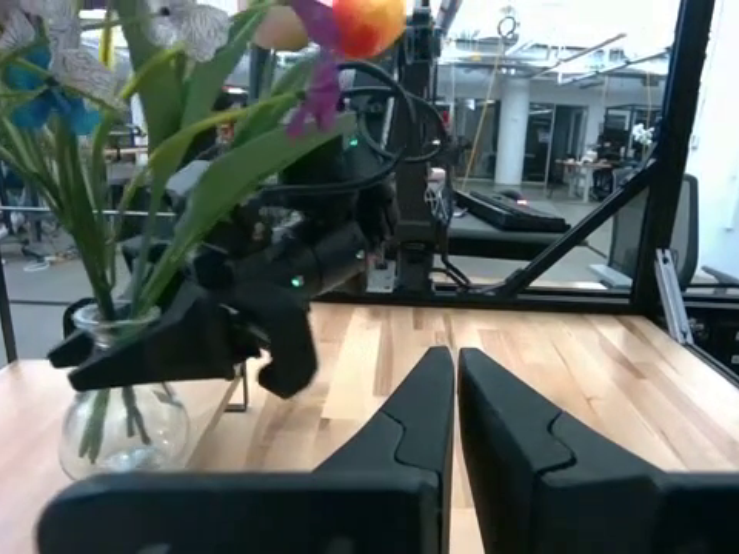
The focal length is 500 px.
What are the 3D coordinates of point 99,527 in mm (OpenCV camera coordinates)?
(-19, 18, 37)

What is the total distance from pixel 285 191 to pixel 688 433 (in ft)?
1.422

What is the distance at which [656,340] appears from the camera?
0.649 metres

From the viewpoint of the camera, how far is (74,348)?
295 millimetres

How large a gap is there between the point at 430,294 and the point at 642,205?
351 millimetres

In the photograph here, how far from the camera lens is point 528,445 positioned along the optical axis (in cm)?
6.3

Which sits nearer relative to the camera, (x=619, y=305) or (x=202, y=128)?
(x=202, y=128)

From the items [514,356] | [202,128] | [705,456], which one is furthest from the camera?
[514,356]

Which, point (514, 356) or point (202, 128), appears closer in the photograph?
point (202, 128)

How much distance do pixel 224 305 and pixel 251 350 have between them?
0.106 feet

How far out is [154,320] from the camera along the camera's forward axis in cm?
29.0

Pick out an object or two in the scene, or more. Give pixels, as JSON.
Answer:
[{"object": "held vase", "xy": [120, 419]}]

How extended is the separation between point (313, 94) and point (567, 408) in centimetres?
38.4

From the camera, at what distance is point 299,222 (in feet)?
1.094

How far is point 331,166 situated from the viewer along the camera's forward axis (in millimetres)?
332

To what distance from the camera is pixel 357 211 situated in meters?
0.365

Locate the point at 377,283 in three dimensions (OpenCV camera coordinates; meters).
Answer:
(0.015, 0.011, 0.791)

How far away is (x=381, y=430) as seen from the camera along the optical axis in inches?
2.72
